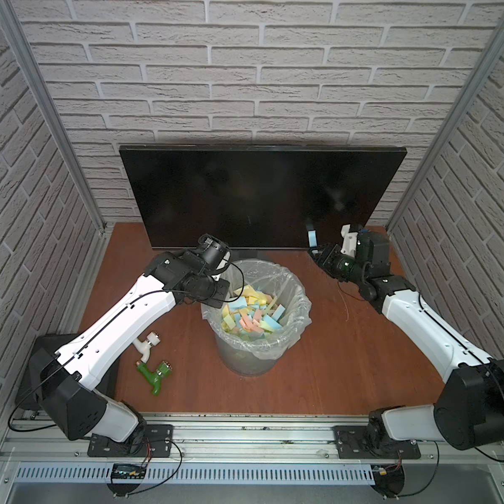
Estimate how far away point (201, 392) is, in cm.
83.4
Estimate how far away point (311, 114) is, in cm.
91.3
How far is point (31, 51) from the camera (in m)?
0.79
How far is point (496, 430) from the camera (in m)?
0.43
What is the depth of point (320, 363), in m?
0.89
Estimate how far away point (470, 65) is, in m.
0.81
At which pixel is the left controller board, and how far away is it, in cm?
(119, 471), 73.4 cm
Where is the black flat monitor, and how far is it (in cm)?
(258, 197), 97.7 cm
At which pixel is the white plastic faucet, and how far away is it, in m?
(143, 347), 0.896 m
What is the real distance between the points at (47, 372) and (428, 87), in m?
1.11
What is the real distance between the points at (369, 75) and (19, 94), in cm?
93.0
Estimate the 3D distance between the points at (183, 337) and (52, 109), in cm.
77.2
